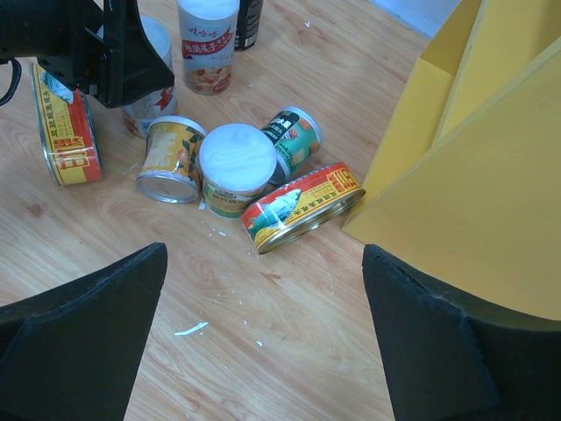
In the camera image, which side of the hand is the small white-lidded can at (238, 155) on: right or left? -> left
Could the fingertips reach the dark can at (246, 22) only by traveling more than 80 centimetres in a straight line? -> no
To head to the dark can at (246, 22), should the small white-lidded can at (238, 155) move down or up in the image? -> up
